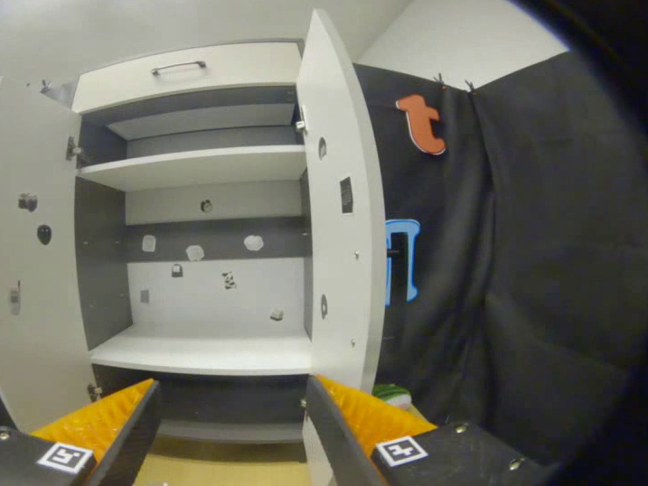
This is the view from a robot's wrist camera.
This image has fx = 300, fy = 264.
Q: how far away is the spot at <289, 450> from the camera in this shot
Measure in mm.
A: 563
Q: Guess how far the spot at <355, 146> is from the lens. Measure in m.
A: 0.27
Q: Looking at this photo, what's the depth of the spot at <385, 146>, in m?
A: 0.94
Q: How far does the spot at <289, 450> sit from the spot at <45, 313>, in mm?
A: 670
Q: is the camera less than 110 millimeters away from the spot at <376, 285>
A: no
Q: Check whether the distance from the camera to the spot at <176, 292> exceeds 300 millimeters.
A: yes
